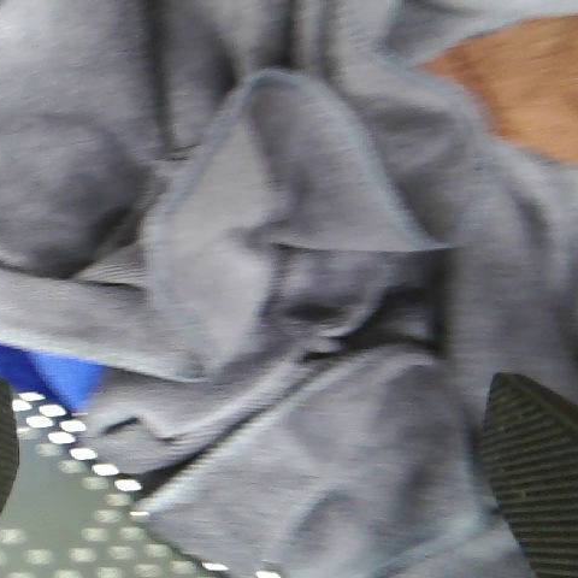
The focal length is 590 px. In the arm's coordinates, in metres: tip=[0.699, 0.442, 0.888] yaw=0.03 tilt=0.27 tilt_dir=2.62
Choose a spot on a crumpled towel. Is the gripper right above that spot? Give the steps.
Crumpled towel: pixel (263, 241)
Where the gripper would land: (309, 290)
Error right in the image ≈ -0.013 m
Error up in the image ≈ 0.021 m
Image right, in the arm's axes = (cos(yaw), sin(yaw)) = (cos(0.03), sin(0.03)) = (1.000, 0.030)
Image up, in the arm's axes = (-sin(yaw), cos(yaw)) = (-0.030, 1.000)
Move = error right * image right + error up * image up = -0.013 * (1.000, 0.030) + 0.021 * (-0.030, 1.000) = (-0.014, 0.021) m
Goal = tip + move = (0.699, 0.442) + (-0.014, 0.021) = (0.685, 0.463) m
Distance to move = sqrt((-0.014)^2 + 0.021^2) = 0.025 m
Lined up (within 0.02 m)? 0.025 >= 0.02, so no
